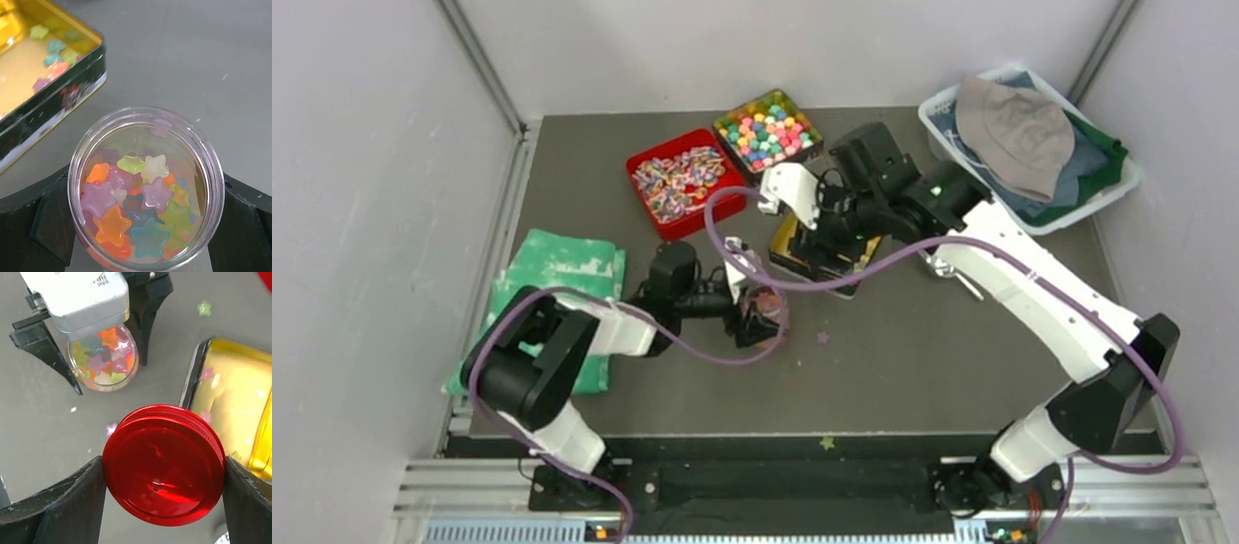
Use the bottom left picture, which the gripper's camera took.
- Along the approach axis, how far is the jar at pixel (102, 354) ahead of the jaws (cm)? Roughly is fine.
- 14 centimetres.
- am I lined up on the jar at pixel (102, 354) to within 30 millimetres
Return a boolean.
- False
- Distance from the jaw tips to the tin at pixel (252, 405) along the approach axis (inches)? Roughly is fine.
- 8 inches.
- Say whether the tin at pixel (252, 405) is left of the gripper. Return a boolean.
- False
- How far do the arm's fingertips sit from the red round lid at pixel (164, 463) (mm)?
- 19 millimetres.
